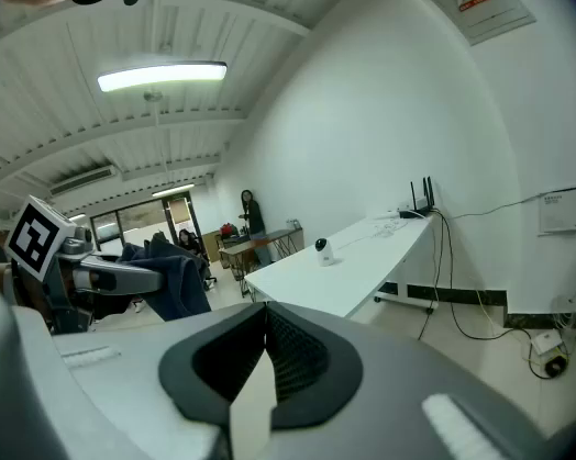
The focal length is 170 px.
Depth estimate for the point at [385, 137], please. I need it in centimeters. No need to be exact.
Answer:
The point at [385, 137] sits about 103 cm away.
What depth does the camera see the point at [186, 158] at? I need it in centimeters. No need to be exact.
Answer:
Somewhere near 328 cm.
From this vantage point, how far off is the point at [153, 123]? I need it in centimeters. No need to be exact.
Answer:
153 cm, roughly.
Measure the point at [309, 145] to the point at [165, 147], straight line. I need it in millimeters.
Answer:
It comes to 2781 mm.
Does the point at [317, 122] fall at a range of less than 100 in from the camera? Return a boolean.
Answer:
true
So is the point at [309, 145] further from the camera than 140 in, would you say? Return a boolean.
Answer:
false
